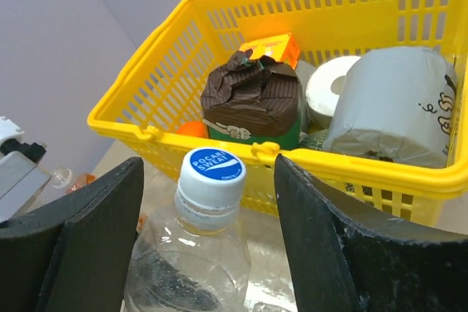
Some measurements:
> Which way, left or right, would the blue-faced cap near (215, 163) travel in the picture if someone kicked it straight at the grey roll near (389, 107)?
right
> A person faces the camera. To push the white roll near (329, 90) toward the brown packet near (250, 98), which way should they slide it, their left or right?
right
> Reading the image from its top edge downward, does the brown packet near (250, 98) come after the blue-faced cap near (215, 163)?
no
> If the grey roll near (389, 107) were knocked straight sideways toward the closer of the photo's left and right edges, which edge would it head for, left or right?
right
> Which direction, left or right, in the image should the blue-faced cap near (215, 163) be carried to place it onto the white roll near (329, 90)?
right
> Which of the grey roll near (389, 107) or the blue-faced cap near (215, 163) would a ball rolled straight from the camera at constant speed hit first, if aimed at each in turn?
the blue-faced cap
